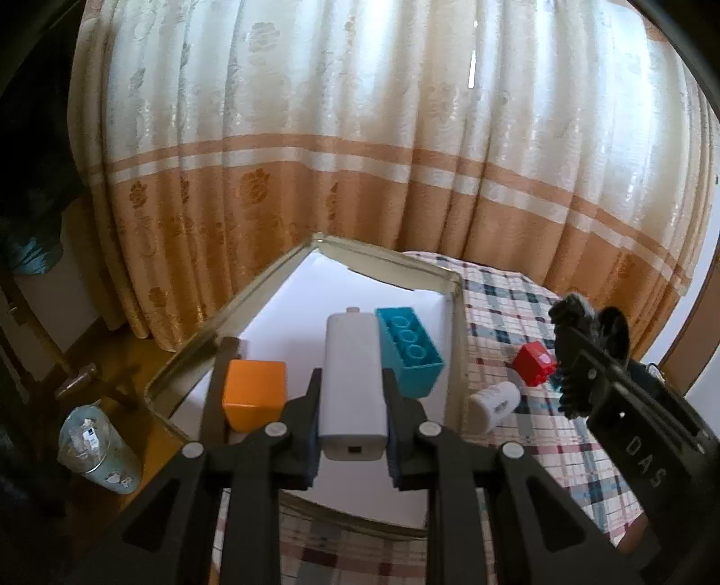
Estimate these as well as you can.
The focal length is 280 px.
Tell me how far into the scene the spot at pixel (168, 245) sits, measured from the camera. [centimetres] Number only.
66.3
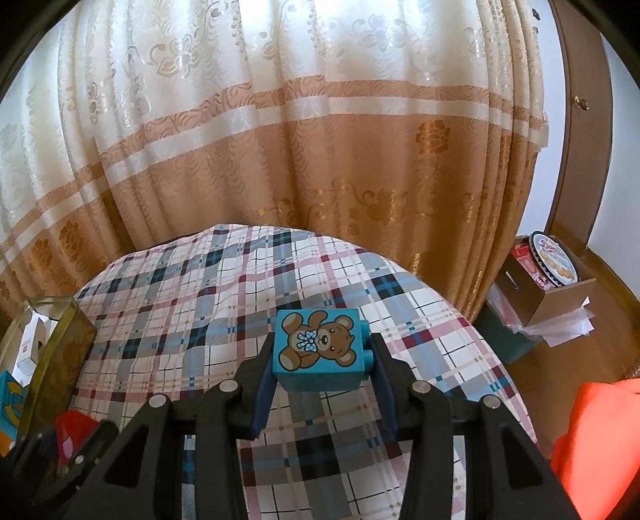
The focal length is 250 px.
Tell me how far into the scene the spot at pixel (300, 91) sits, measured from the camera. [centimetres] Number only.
26.8
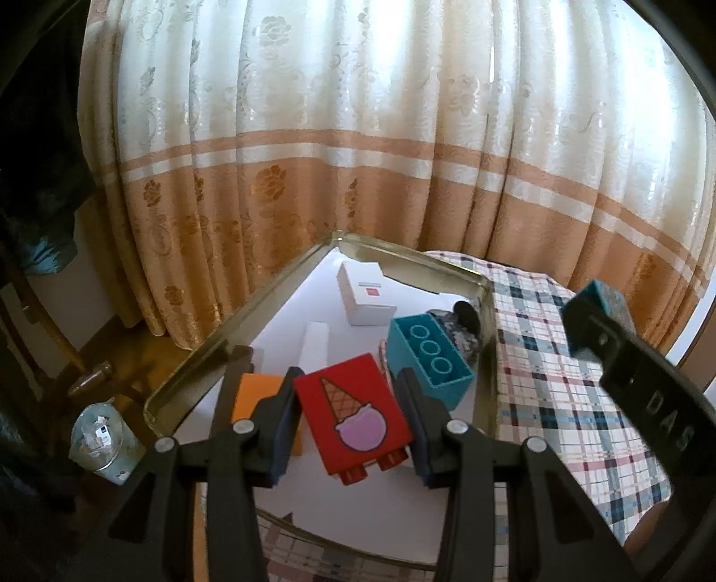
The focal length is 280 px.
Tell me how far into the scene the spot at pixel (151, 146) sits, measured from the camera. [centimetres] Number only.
48.7
